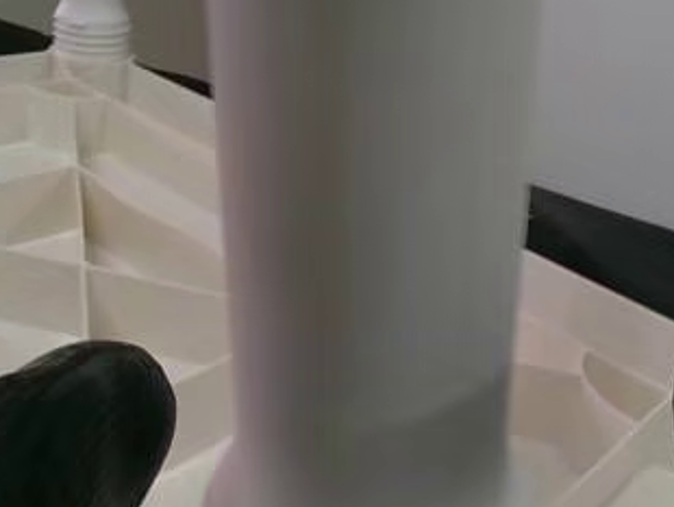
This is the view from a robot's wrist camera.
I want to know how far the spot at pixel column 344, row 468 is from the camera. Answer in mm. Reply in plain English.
Looking through the camera, the spot at pixel column 344, row 468 is about 84 millimeters away.
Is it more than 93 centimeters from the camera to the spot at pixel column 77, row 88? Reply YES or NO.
NO
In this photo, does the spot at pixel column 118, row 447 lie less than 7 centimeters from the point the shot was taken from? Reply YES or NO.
NO
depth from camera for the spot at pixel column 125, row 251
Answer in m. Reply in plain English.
Relative to the camera, the spot at pixel column 125, row 251 sits at a depth of 0.384 meters.
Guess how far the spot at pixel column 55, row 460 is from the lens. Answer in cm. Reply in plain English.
The distance from the camera to the spot at pixel column 55, row 460 is 7.4 centimeters.
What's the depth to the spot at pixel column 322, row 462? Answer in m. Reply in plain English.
From the lens, the spot at pixel column 322, row 462 is about 0.085 meters away.
